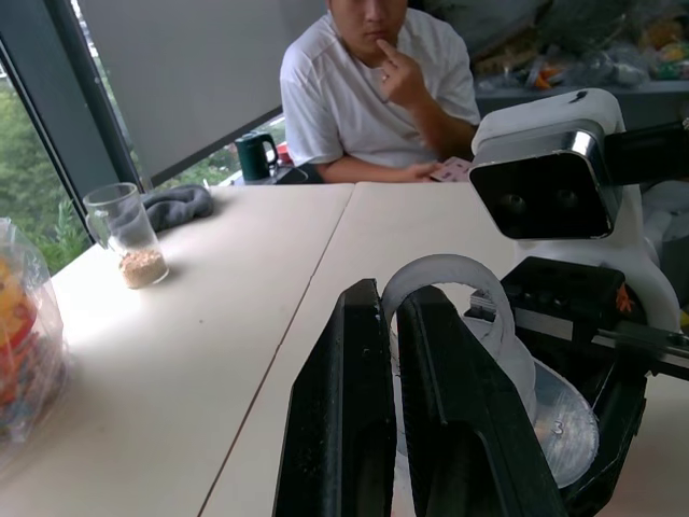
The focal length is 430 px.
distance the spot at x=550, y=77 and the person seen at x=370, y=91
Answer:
75.9 centimeters
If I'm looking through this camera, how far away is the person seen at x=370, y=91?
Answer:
96.8 centimeters
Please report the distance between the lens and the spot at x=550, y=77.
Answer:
136.8 centimeters
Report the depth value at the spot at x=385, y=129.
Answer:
100.5 centimeters
